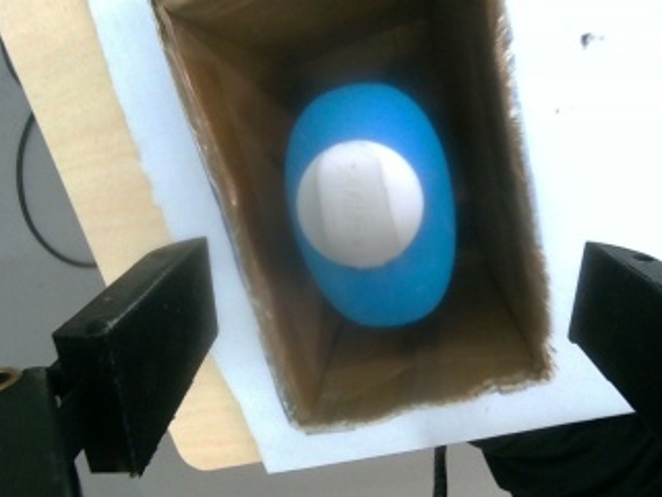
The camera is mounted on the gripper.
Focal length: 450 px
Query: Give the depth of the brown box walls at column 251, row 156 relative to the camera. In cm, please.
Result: About 18.0 cm
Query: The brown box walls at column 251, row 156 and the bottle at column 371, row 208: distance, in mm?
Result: About 86 mm
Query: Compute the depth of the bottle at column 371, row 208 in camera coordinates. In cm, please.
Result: About 11.0 cm
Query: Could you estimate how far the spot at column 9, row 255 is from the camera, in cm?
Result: About 118.0 cm
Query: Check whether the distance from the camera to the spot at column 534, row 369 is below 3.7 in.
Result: No
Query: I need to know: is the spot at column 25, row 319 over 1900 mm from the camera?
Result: No
